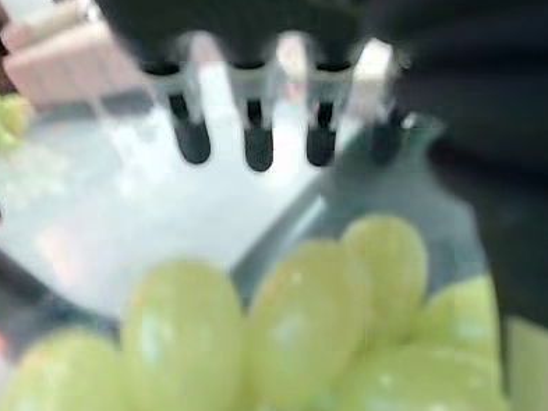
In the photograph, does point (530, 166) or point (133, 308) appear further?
point (133, 308)

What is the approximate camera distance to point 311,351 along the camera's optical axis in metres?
0.088

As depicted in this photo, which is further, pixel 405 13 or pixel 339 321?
pixel 339 321

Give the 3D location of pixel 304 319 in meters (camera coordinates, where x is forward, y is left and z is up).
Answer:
(0.089, -0.006, -0.024)

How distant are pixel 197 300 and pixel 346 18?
0.063 metres

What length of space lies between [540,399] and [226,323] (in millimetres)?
59

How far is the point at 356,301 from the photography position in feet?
0.308

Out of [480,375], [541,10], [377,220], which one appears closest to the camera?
[541,10]

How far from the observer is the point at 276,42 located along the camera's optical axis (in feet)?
0.331

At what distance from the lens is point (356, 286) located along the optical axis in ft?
0.313

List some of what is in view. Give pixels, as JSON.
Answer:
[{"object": "grapes", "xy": [247, 393]}]

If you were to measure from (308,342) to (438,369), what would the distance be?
0.090 ft

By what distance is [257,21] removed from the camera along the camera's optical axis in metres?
0.089

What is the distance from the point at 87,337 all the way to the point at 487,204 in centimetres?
9.0

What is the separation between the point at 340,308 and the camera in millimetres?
91

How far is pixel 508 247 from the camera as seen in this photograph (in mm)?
57

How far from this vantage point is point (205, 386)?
87mm

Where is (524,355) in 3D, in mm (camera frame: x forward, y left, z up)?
(61, -36, -22)
